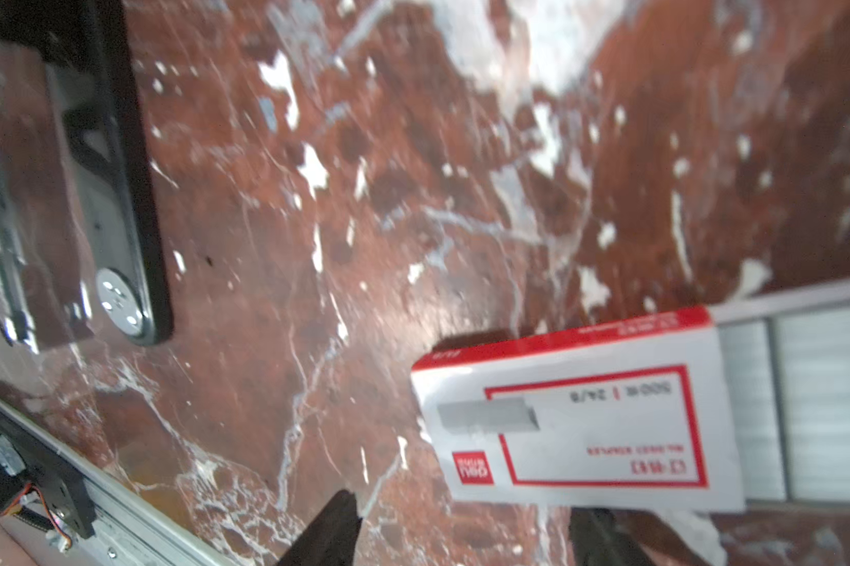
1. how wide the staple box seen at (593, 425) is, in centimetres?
about 4.2 cm
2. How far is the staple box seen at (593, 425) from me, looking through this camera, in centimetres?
about 7.6 cm
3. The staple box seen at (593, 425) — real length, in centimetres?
about 6.9 cm
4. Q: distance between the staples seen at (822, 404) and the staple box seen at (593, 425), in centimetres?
about 4.2 cm
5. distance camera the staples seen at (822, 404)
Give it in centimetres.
about 6.6 cm
